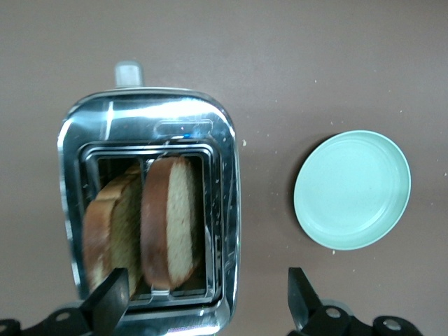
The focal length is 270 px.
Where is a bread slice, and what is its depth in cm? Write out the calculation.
Pixel: (171, 245)
Endpoints: (171, 157), (171, 289)
Apparent span = 289 − 157 = 132 px
True span ≈ 9.7 cm
Distance from the camera = focal length × true span / apparent span = 270 × 9.7 / 132 = 19.8 cm
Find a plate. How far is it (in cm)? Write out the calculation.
Pixel: (352, 190)
Endpoints: (352, 131), (352, 249)
Apparent span = 249 − 131 = 118 px
True span ≈ 20.0 cm
Distance from the camera = focal length × true span / apparent span = 270 × 20.0 / 118 = 45.8 cm
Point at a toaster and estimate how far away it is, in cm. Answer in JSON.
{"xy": [124, 126], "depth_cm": 21.7}
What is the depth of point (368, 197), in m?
0.46
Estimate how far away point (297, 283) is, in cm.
12.9
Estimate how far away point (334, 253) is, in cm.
47.8
